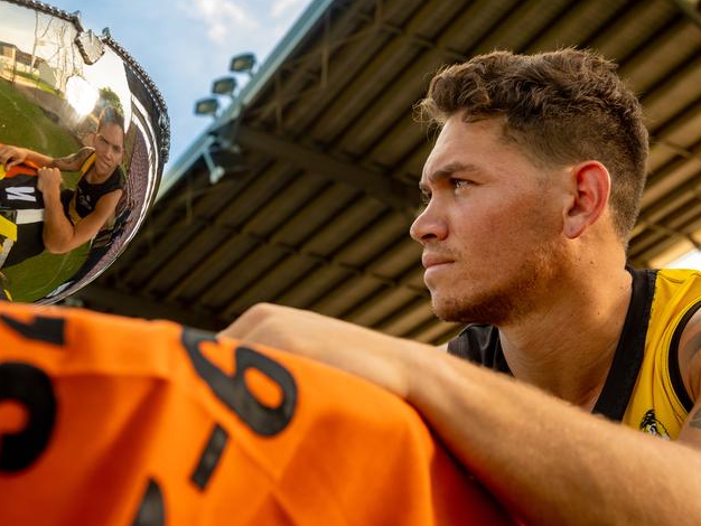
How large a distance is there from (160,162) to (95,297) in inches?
450

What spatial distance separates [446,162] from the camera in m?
1.88

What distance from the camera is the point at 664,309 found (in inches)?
71.8

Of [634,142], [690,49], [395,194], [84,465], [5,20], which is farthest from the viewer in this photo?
[395,194]

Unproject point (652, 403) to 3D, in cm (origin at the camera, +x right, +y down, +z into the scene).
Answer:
(54, 25, 167)

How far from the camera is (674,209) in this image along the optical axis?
9689mm

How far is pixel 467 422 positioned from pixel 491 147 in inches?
45.4

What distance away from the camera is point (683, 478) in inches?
37.5

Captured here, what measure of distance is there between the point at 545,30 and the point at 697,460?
7461 millimetres

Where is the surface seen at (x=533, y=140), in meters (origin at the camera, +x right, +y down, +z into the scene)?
(0.39, -0.26, 2.01)

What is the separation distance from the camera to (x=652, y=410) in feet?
5.44

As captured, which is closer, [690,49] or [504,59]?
[504,59]

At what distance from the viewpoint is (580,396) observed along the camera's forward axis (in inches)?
76.1

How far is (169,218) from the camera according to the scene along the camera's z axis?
11.3m

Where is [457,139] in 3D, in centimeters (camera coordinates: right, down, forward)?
(23, -26, 197)

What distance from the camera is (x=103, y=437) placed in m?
0.63

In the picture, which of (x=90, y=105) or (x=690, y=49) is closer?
(x=90, y=105)

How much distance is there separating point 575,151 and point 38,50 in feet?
3.84

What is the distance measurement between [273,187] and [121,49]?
8.90 metres

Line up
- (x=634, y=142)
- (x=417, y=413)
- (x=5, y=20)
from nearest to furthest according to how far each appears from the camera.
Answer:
(x=417, y=413)
(x=5, y=20)
(x=634, y=142)

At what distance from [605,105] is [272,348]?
4.98ft

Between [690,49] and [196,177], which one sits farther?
[196,177]

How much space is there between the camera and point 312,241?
11.0 m
